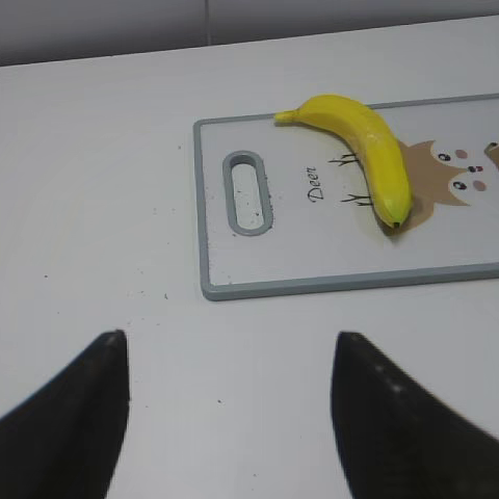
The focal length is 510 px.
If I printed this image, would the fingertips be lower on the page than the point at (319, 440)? No.
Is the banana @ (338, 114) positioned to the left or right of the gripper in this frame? Right.
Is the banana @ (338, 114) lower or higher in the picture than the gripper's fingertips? Higher.
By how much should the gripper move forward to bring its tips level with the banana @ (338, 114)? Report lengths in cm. 40.6 cm.
